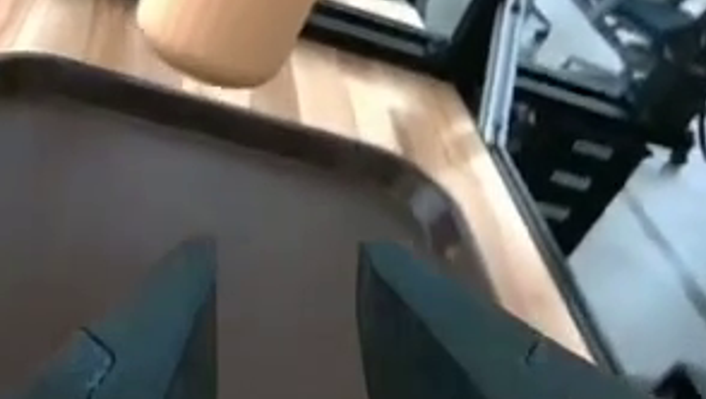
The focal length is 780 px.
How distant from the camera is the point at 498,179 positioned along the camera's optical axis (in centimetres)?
68.9

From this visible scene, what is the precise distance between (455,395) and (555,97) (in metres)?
0.802

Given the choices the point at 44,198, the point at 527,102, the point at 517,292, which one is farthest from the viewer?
the point at 527,102

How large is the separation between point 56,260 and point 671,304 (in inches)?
88.21

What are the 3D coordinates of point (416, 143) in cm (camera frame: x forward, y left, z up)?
(68.1, -5.1, 4.9)

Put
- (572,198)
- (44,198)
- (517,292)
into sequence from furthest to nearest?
(572,198), (517,292), (44,198)

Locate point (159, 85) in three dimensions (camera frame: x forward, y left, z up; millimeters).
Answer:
(539, 138, 81)

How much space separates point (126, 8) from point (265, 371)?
1.291 ft

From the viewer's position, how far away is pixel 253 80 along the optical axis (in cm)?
40.2

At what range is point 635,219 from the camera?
270.8cm

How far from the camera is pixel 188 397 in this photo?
72 millimetres

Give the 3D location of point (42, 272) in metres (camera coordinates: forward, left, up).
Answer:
(0.386, 0.160, -0.038)

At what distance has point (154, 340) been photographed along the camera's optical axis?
2.85 inches

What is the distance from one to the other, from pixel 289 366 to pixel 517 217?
29.4 cm

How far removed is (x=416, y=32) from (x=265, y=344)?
0.493 m

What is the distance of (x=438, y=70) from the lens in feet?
2.638

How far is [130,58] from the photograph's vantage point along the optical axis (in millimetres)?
594

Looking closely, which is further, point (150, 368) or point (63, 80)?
point (63, 80)

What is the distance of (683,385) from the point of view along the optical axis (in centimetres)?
47.1

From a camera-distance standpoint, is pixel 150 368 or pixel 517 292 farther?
pixel 517 292

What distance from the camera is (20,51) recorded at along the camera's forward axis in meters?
0.497

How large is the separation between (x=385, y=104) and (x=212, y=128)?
20.8 cm

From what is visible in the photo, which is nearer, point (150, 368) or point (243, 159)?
point (150, 368)
